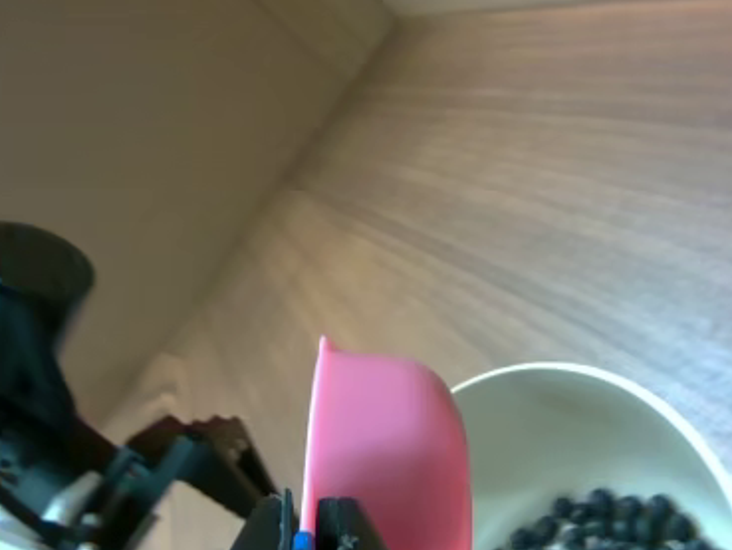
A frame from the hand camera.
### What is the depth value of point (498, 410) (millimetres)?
Estimated at 270mm.

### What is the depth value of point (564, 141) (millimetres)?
Depth: 480mm.

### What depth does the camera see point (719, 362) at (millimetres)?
I'd estimate 306mm.

